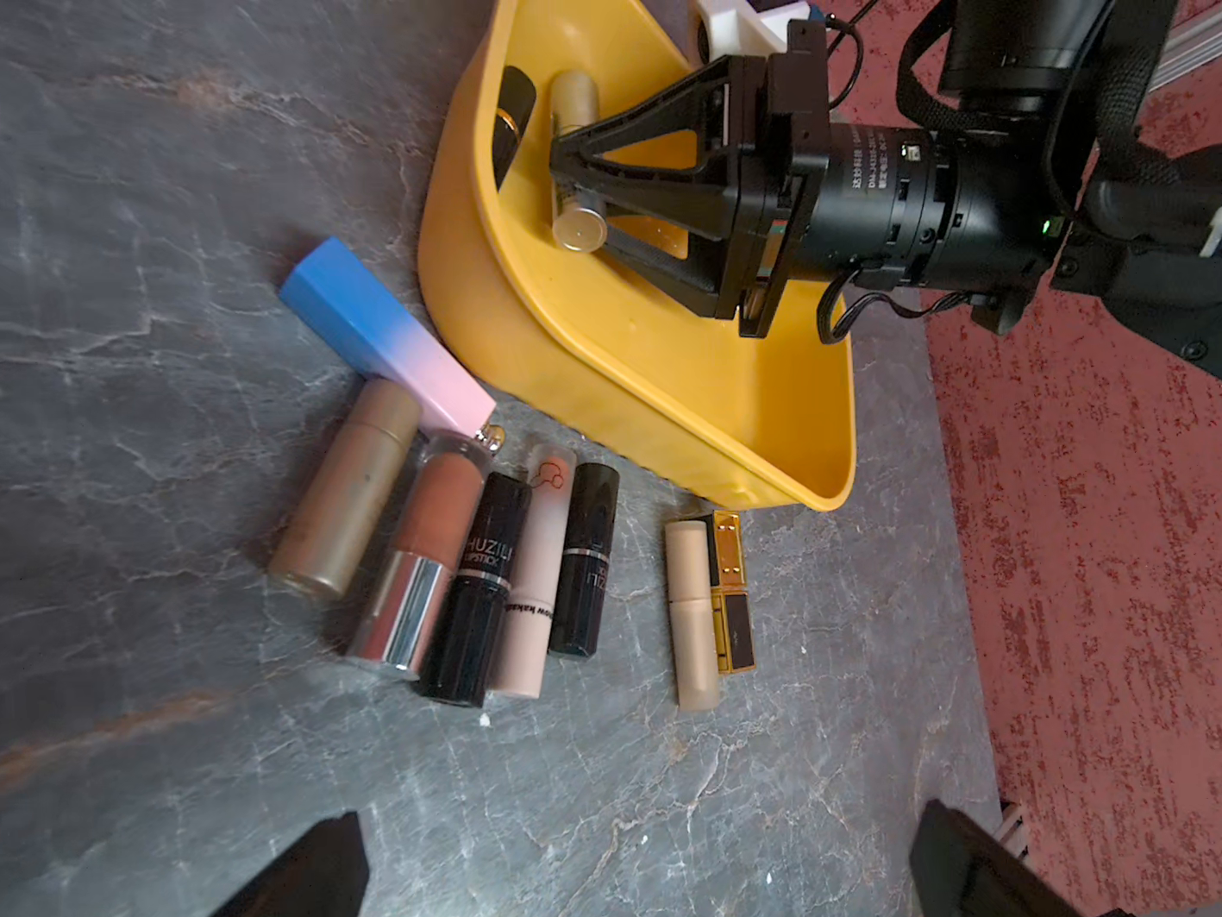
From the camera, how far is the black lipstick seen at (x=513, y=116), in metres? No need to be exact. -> Around 0.24 metres.
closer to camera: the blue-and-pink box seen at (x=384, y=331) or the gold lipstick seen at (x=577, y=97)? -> The blue-and-pink box is closest.
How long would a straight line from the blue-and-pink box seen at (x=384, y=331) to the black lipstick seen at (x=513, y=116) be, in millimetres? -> roughly 117 millimetres
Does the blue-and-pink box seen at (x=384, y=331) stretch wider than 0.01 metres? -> Yes.
